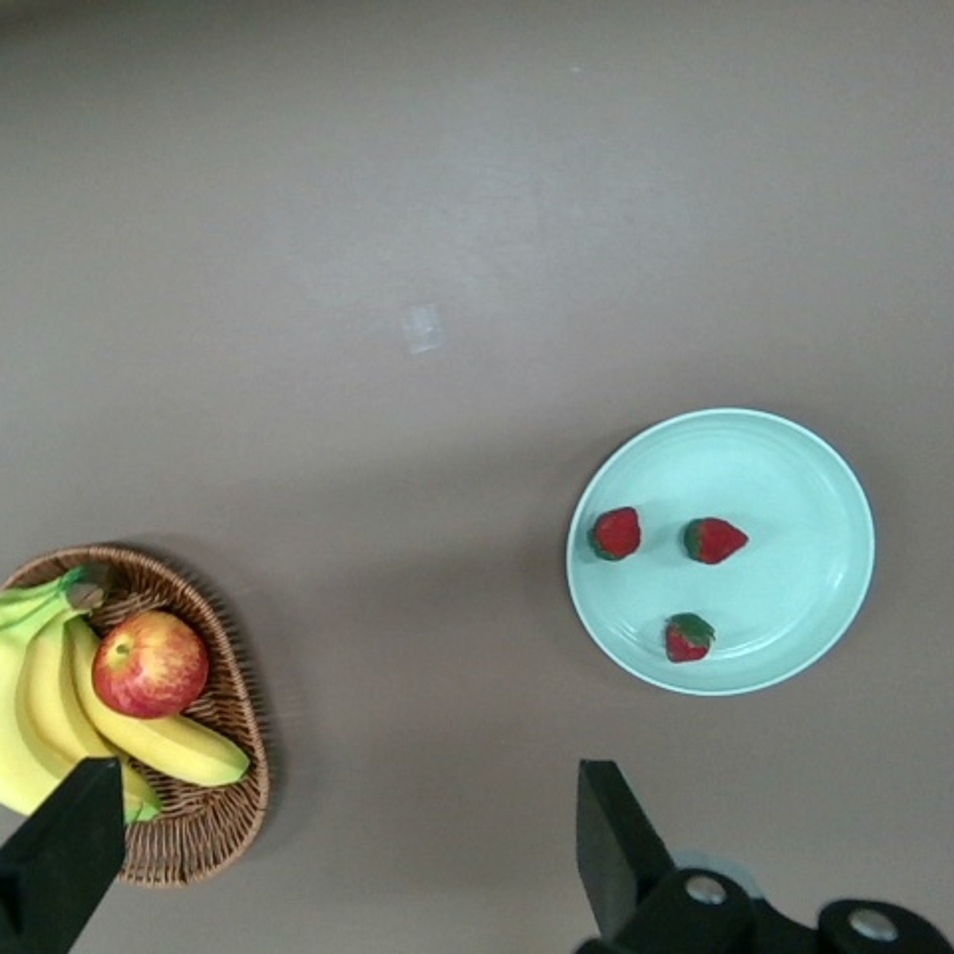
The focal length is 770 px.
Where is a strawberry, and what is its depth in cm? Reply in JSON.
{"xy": [710, 537], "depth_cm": 49.8}
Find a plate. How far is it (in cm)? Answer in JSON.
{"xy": [782, 597], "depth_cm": 52.5}
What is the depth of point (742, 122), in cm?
47.5
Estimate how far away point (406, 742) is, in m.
0.583
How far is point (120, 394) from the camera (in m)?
0.556
